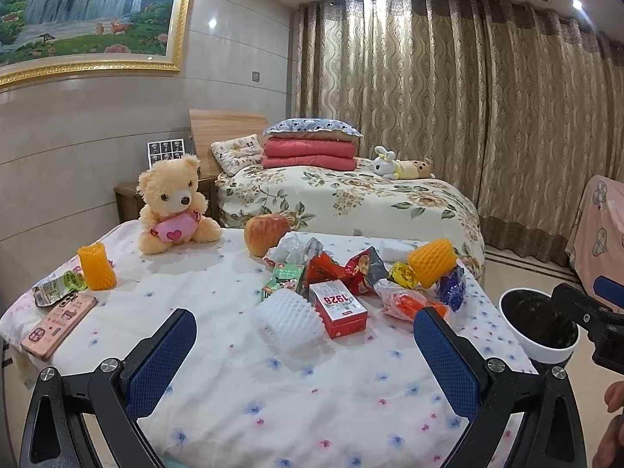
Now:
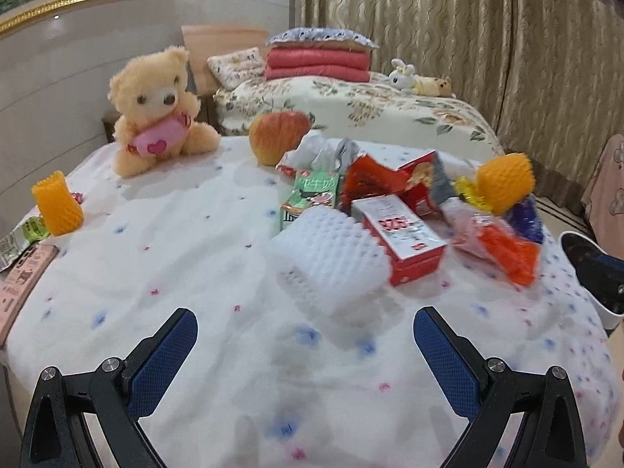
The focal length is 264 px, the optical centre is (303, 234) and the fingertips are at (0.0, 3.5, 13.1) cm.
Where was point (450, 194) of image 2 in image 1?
[382, 276]
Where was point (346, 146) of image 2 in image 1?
[312, 244]
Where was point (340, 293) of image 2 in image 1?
[292, 340]
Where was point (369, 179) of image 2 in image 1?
[323, 270]
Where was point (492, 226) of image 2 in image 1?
[406, 296]
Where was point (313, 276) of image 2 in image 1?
[278, 331]
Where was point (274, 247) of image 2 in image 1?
[256, 313]
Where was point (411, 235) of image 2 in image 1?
[344, 306]
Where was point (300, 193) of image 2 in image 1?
[275, 280]
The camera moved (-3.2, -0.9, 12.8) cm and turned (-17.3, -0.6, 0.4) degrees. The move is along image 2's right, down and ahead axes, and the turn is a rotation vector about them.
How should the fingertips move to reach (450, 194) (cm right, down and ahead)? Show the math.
In image 1: (382, 276)
Lens distortion: too large to triangulate
Depth by eye: about 23.8 cm
Right of the camera: about 15.0 cm
Down from the camera: about -4.2 cm
Offset = (right, down, depth) - fingertips = (15.0, -4.2, 23.8) - (0.0, 3.5, 13.1) = (15.0, -7.7, 10.7) cm
Between the fingers? no
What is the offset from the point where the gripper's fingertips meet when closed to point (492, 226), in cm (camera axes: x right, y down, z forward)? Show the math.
In image 1: (406, 296)
Lens distortion: too large to triangulate
Depth by eye: about 19.2 cm
Right of the camera: about 16.9 cm
Down from the camera: about -0.8 cm
Offset = (right, down, depth) - fingertips = (16.9, -0.8, 19.2) - (0.0, 3.5, 13.1) = (16.9, -4.3, 6.1) cm
Between the fingers? no
